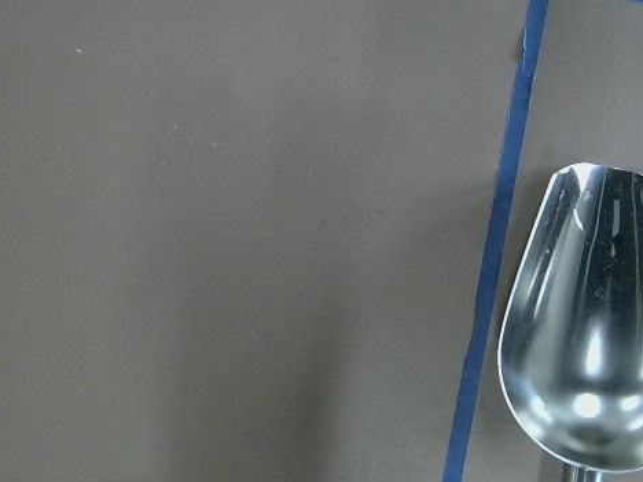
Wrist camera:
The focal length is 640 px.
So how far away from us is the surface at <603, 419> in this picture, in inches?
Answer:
11.7 inches
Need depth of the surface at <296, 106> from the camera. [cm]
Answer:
34.0 centimetres
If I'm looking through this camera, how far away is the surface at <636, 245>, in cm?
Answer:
30.5 centimetres
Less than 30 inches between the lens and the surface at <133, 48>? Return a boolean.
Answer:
True
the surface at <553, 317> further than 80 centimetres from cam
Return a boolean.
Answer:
False
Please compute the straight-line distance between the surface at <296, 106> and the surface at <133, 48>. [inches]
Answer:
3.7 inches
